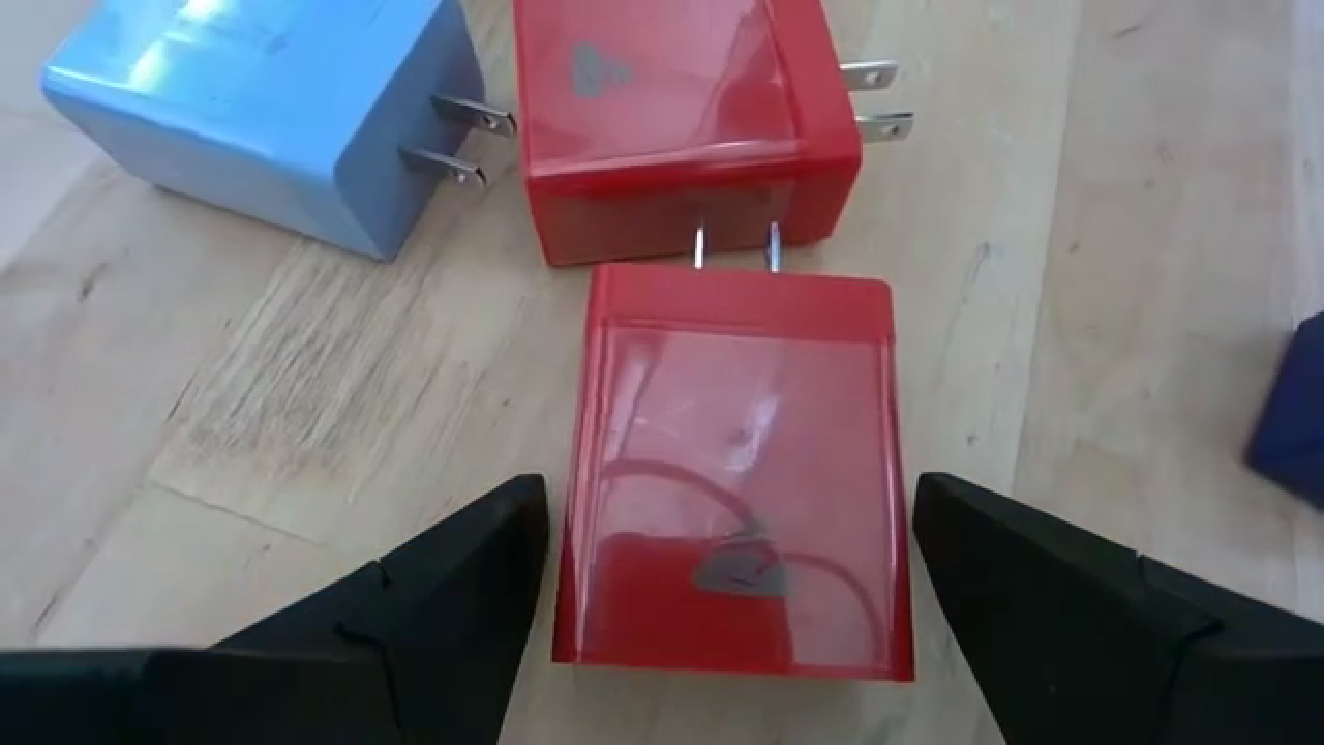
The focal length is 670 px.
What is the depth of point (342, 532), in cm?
10.1
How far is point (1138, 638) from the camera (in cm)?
6.3
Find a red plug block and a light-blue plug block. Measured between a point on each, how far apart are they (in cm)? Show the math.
Red plug block: pixel (737, 487), depth ≈ 8.8 cm
Light-blue plug block: pixel (261, 104), depth ≈ 10.2 cm
Difference across the image ≈ 9.1 cm
Depth difference = 10.2 − 8.8 = 1.4 cm
Distance = √(difference across the image² + depth difference²) = √(9.1² + 1.4²) = 9.2 cm
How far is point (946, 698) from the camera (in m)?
0.097
